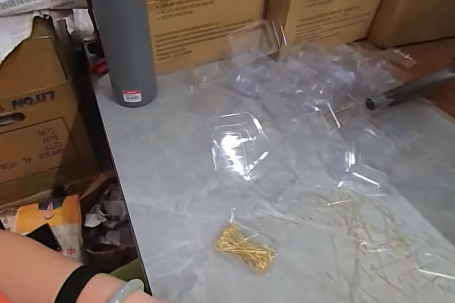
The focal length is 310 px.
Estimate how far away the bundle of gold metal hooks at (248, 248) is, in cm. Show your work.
Endpoints: (219, 232), (270, 266)
Real size ≈ 7.6 cm
Size in the image = √((270 - 219)² + (266 - 232)²) = 61 px
Distance from the camera = focal length · real size / size in the image = 310 · 7.6 / 61 = 38.6 cm
